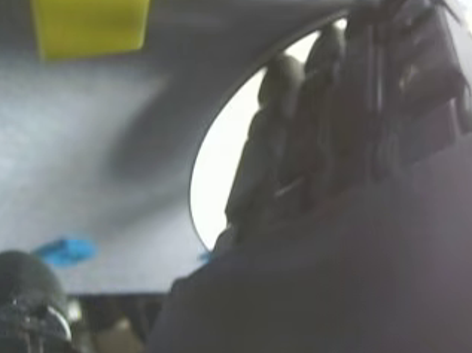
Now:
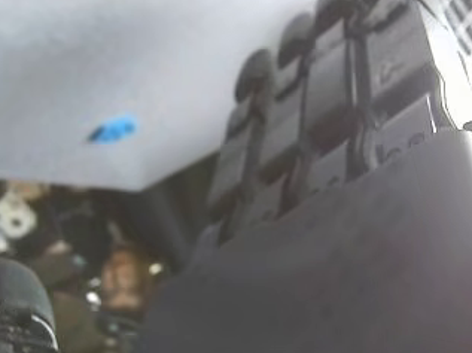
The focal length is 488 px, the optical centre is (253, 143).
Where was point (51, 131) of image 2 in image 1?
[169, 256]
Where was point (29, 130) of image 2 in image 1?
[151, 257]
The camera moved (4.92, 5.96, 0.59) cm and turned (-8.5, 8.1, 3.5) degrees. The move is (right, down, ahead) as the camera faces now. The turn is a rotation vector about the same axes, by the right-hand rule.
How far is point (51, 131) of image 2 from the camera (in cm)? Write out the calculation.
Match in image 1: (169, 256)
Lens distortion: small
Without the rotation = (169, 256) rotated by (8.5, -8.1, -3.5) degrees = (104, 191)
Shift in y = 191 - 131 = 60 px
Pixels from centre = 191 - 143 = 48 px
Depth = (focal length × move down - pixels from centre × move ahead) / shift = (488 × 5.96 - 48 × 0.59) / 60 = (2908.48 - 28.32) / 60 = 2880.16 / 60 = 48.0 cm
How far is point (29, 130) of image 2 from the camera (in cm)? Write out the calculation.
Match in image 1: (151, 257)
Lens distortion: small
Without the rotation = (151, 257) rotated by (8.5, -8.1, -3.5) degrees = (85, 194)
Shift in y = 194 - 130 = 64 px
Pixels from centre = 194 - 143 = 51 px
Depth = (focal length × move down - pixels from centre × move ahead) / shift = (488 × 5.96 - 51 × 0.59) / 64 = (2908.48 - 30.09) / 64 = 2878.39 / 64 = 45.0 cm
